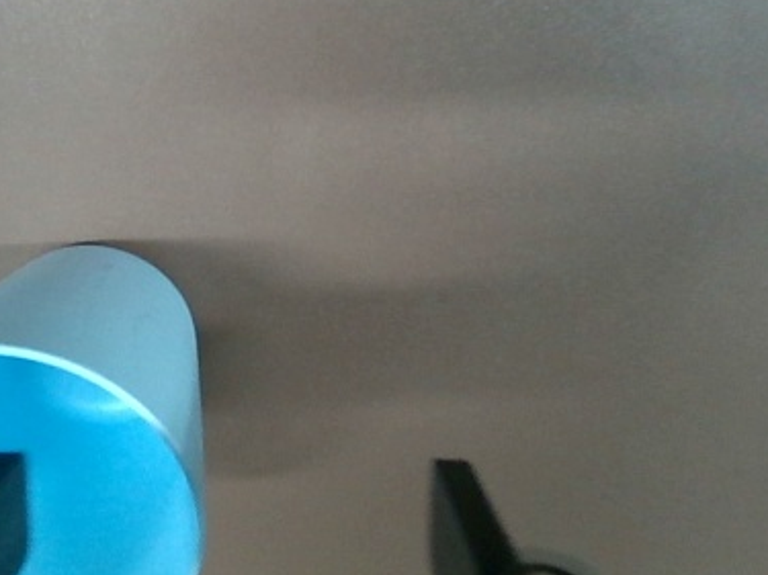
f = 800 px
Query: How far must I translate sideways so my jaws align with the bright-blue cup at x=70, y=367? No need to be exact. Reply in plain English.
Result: Roughly 27 millimetres to the left for the bright-blue cup at x=70, y=367.
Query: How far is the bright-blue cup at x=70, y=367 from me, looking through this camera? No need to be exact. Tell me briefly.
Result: 142 millimetres or so.
